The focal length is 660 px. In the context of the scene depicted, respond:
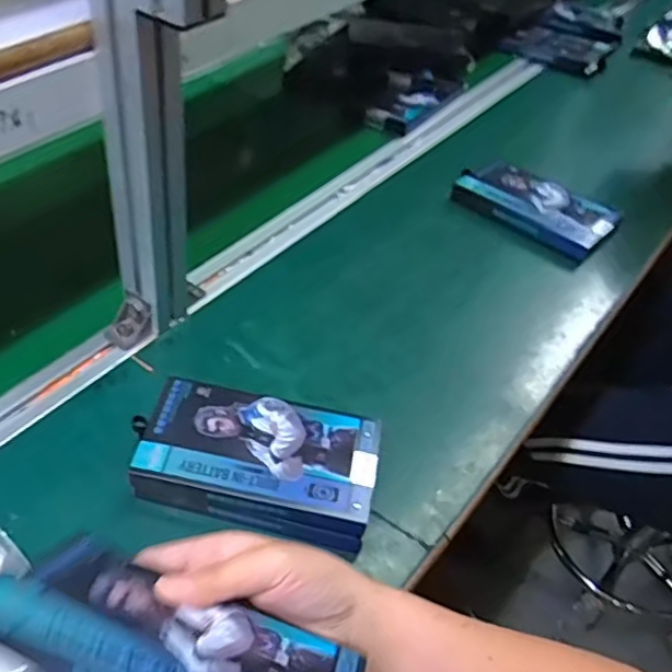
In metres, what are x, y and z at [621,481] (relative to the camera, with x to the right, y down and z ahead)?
(0.377, 0.203, 0.918)

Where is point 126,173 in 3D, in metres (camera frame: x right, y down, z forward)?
(-0.156, -0.115, 0.498)

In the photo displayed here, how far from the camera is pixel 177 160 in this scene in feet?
1.65

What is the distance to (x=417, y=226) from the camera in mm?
758

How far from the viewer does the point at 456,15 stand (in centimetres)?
113.6

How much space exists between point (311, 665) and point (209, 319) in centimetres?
38.2

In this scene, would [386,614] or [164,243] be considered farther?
[164,243]

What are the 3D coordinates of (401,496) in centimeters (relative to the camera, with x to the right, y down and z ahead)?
(4.7, 12.1, 48.6)

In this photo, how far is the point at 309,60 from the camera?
100.6 centimetres

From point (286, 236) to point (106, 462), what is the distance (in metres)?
0.34

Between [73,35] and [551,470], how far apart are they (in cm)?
78.2

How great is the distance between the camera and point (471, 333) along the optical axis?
641 millimetres

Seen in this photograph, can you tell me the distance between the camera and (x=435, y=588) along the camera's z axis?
925 millimetres

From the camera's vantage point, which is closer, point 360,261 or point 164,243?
point 164,243

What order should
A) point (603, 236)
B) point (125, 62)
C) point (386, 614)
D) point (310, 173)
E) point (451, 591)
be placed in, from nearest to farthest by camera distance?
point (386, 614) → point (125, 62) → point (603, 236) → point (451, 591) → point (310, 173)

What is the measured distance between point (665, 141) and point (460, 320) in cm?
80.7

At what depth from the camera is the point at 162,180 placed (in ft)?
1.66

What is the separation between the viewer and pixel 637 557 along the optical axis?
123.1cm

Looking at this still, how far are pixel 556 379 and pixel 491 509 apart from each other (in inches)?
28.41

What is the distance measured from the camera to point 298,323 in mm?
620

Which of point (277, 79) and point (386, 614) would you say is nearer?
point (386, 614)

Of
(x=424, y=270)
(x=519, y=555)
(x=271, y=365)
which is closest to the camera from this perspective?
(x=271, y=365)

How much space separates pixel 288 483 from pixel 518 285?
37.1 centimetres
